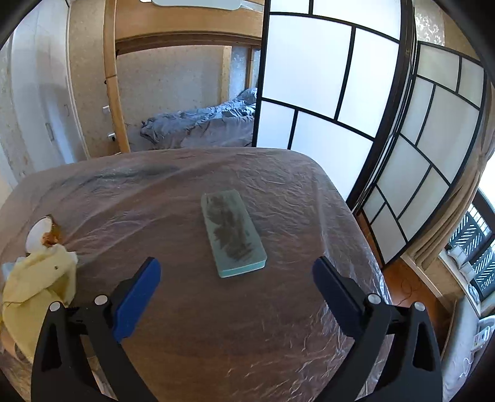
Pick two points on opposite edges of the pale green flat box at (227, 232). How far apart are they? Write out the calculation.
Actual span ≈ 4.2 cm
Edge pixels: (208, 238), (254, 225)
Span in pixels = √((254 − 208)² + (238 − 225)²) = 48 px
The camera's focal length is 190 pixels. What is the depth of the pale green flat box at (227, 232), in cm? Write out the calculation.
Distance from the camera = focal length × actual span ÷ span in pixels = 190 × 4.2 ÷ 48 = 16.6 cm
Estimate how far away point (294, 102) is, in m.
0.84
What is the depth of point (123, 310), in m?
0.06
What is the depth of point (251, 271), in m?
0.15
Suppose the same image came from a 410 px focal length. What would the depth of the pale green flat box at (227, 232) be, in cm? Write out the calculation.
Distance from the camera = focal length × actual span ÷ span in pixels = 410 × 4.2 ÷ 48 = 35.9 cm
